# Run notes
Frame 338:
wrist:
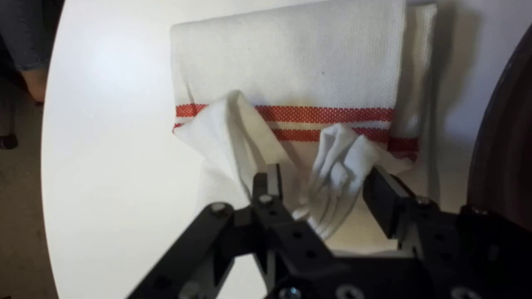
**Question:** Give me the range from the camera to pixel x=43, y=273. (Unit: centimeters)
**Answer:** Roughly 150.4 cm.

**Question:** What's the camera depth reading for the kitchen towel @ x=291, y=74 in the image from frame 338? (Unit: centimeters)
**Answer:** About 17.7 cm.

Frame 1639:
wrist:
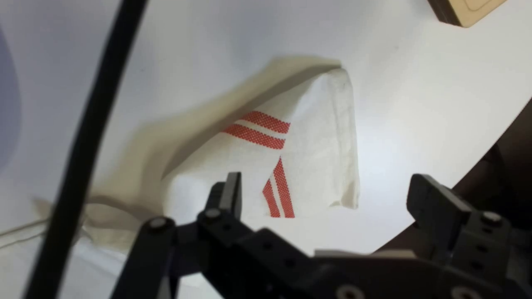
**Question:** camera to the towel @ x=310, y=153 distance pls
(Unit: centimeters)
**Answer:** Estimated at 28.1 cm.

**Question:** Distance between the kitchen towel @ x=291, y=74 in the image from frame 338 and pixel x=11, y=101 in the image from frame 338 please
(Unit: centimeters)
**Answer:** 162.3 cm

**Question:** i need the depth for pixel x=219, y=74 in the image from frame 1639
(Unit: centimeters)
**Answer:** Depth: 23.8 cm.

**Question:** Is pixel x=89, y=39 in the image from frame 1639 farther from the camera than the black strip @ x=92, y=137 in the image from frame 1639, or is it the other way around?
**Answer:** The black strip @ x=92, y=137 in the image from frame 1639 lies farther out.

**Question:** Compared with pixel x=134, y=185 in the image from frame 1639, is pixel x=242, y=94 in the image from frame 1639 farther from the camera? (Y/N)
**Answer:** N

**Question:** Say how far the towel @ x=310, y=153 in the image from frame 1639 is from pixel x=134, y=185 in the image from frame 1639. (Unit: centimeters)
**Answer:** The distance is about 16.6 cm.

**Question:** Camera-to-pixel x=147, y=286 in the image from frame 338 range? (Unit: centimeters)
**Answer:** Approximately 8.3 cm.

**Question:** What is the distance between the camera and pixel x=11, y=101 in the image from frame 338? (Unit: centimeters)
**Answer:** That's 133.7 cm.

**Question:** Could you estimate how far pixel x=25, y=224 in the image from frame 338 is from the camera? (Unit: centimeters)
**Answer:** That's 148.0 cm.

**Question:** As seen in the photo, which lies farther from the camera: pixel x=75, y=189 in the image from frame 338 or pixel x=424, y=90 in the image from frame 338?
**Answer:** My answer is pixel x=75, y=189 in the image from frame 338.

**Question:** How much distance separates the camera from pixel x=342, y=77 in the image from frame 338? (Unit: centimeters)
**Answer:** I'd estimate 17.1 cm.

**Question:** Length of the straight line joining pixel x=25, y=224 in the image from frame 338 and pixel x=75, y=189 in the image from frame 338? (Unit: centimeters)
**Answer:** That's roughly 157.1 cm.

